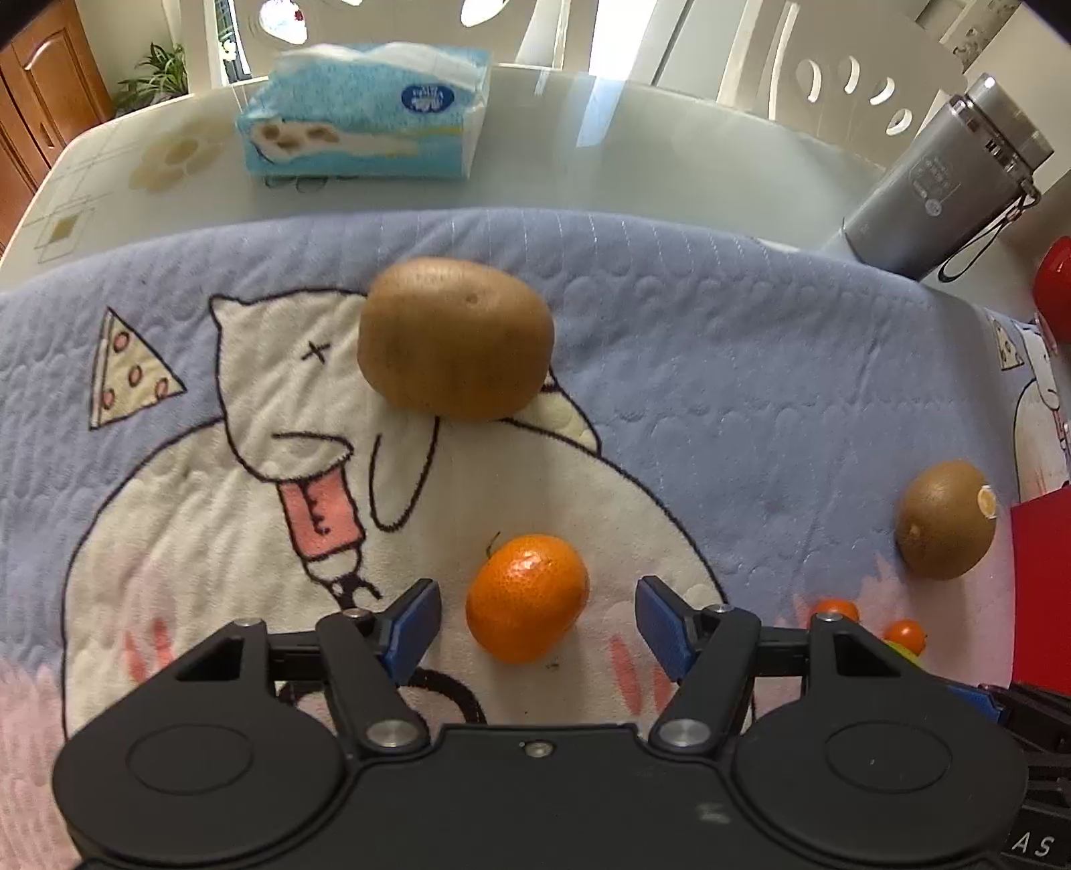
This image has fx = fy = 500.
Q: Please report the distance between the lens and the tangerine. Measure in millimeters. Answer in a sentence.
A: In this image, the depth of the tangerine is roughly 136 millimetres.
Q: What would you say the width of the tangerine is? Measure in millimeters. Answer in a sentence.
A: The tangerine is roughly 33 millimetres across.
